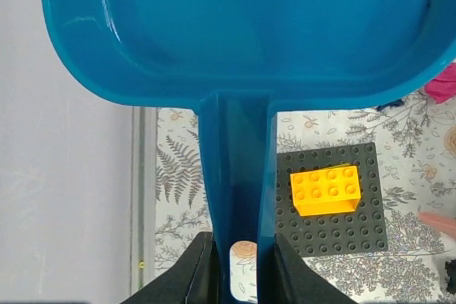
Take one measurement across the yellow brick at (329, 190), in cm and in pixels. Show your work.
Actual size: about 6.3 cm
Edge pixels: (293, 195), (359, 187)
Apparent size = sqrt((359 - 293)^2 + (195 - 187)^2) = 66 px
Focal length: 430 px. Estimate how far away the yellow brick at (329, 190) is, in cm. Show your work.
Distance from the camera = focal length * actual size / apparent size = 430 * 6.3 / 66 = 41.0 cm
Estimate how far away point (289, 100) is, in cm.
11.2
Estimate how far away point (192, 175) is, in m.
0.556
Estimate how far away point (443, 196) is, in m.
0.493
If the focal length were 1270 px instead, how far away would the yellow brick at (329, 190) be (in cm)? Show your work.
Distance from the camera = focal length * actual size / apparent size = 1270 * 6.3 / 66 = 121.2 cm
